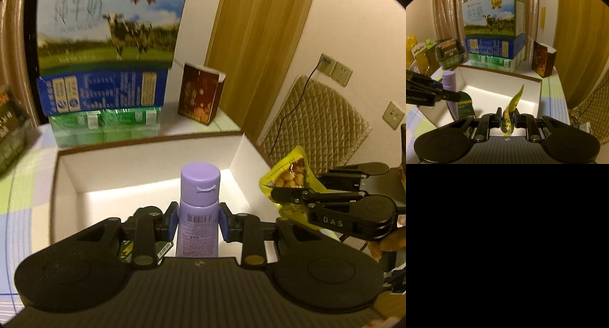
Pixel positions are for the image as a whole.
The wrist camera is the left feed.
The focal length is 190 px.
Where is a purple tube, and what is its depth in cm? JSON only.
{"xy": [200, 202], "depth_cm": 12.4}
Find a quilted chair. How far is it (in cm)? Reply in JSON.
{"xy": [312, 131], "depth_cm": 73.3}
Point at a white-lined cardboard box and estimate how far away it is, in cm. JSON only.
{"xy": [152, 156], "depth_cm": 31.6}
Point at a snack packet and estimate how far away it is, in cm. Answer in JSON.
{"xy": [289, 174], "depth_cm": 21.1}
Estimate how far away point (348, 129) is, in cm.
58.6
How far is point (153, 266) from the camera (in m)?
0.058
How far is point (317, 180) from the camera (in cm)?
18.3
